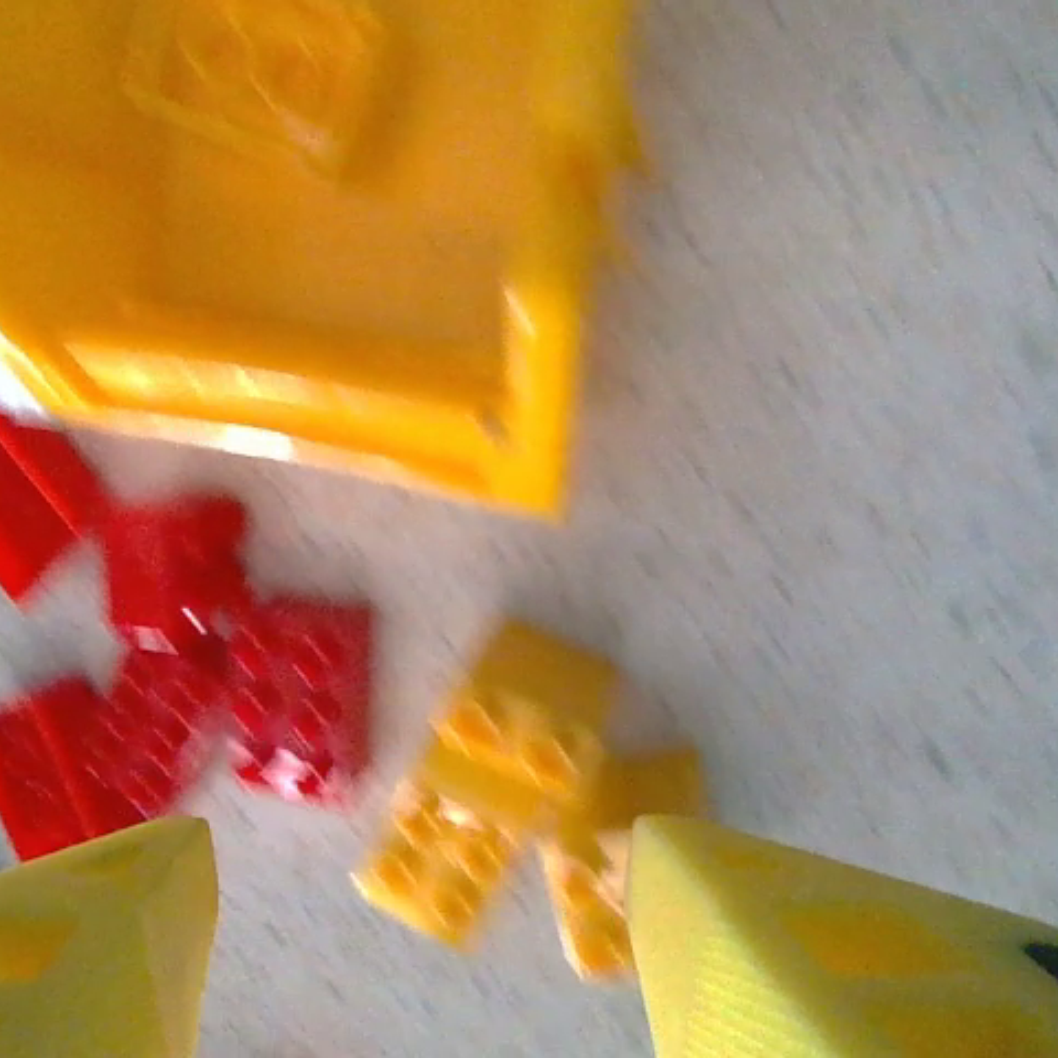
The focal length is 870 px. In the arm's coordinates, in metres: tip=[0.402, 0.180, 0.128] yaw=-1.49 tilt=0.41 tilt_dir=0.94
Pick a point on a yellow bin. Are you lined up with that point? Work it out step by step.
Yellow bin: at (247, 219)
Where the gripper would land: (573, 594)
Offset right in the picture: about -0.076 m
Offset up in the picture: about 0.087 m
Picture right, in the arm's axes = (cos(yaw), sin(yaw)) = (cos(-1.49), sin(-1.49)) = (0.081, -0.997)
Picture up, in the arm's axes = (-sin(yaw), cos(yaw)) = (0.997, 0.081)
Move = offset right * picture right + offset up * picture up = -0.076 * (0.081, -0.997) + 0.087 * (0.997, 0.081) = (0.081, 0.083) m
Goal = tip + move = (0.402, 0.180) + (0.081, 0.083) = (0.483, 0.263) m
Length of the move = sqrt(0.081^2 + 0.083^2) = 0.116 m
Lined up (within 0.02 m)? 0.116 >= 0.02, so no
